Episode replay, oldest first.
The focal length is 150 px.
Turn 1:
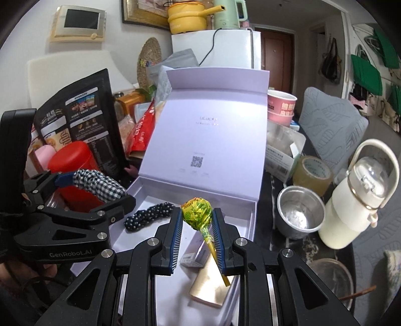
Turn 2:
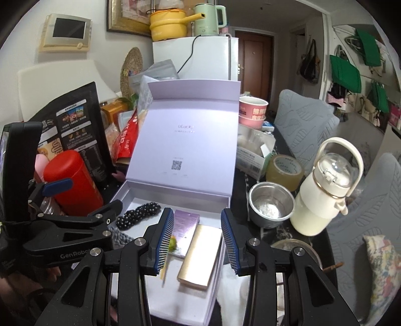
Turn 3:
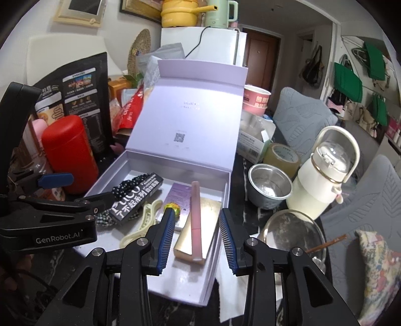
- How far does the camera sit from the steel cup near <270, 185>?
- 31.5 cm
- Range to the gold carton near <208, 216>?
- 22.1 cm
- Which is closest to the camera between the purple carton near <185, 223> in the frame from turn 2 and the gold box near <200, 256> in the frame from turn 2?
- the gold box
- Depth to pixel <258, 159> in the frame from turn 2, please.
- 35.3 cm
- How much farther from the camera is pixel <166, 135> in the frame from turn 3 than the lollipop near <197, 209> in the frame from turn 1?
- 18.5 cm
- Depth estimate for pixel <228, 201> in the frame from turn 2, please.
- 26.2 cm
